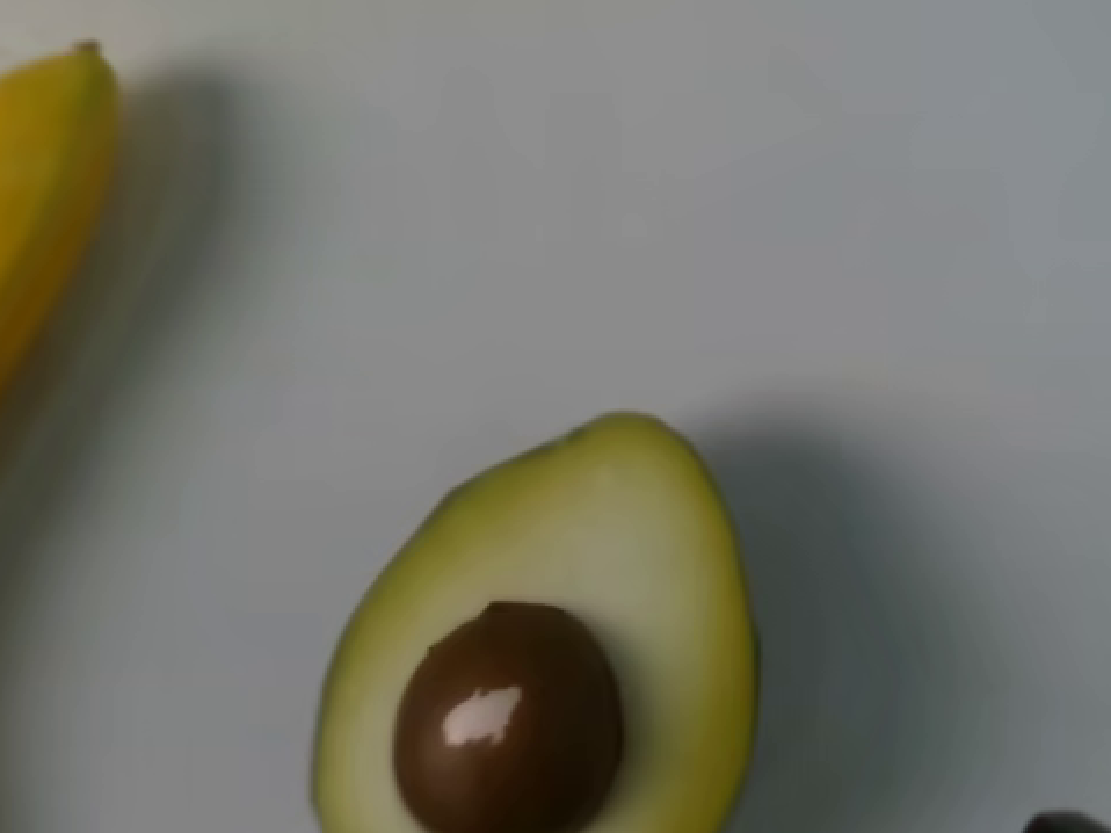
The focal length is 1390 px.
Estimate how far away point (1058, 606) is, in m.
0.228
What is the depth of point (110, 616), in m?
0.250
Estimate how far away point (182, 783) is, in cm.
25.4
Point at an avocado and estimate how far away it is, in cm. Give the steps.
Pixel: (539, 708)
Opposite edges: (318, 818), (750, 620)
Apparent size = √((750 − 318)² + (818 − 620)²) = 475 px
Physical size ≈ 7.3 cm
Distance = focal length × physical size / apparent size = 1390 × 7.3 / 475 = 21.4 cm
